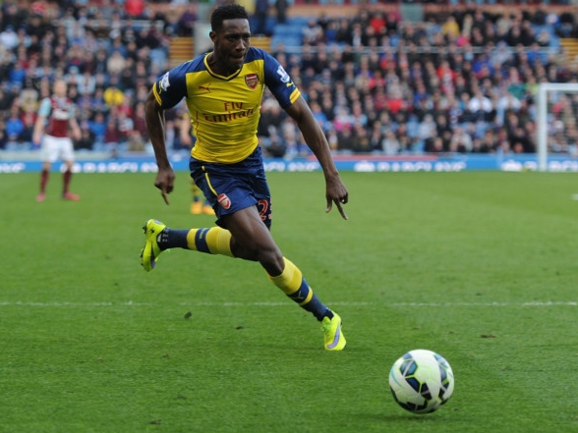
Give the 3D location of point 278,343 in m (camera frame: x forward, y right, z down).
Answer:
(12.93, -0.07, 0.82)

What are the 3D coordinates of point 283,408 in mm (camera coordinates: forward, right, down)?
(9805, -27, 949)

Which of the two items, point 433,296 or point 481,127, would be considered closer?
point 433,296

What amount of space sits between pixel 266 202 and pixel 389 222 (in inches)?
618

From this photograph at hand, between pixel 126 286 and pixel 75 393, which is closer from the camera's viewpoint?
pixel 75 393

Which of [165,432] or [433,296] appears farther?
[433,296]

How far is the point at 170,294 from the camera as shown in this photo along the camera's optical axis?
16872 mm

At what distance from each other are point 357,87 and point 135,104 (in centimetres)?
796

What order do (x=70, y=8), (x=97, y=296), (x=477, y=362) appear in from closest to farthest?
(x=477, y=362), (x=97, y=296), (x=70, y=8)

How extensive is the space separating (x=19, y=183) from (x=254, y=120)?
32904mm

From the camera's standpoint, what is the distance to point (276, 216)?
30.3 meters

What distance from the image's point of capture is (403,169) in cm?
5692

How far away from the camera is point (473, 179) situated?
48547 millimetres

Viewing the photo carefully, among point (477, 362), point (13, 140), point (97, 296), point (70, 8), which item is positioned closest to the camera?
point (477, 362)

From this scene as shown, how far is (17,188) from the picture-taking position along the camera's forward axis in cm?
4254

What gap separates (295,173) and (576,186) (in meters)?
12.0

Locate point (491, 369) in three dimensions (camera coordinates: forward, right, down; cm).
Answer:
(1148, 116, 88)

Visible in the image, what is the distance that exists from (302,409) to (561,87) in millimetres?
47443

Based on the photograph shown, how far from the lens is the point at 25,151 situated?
183ft

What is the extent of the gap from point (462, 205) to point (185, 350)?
876 inches

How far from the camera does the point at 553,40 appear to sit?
235 feet

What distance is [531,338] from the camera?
13.3m

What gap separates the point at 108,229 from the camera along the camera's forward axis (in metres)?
26.9
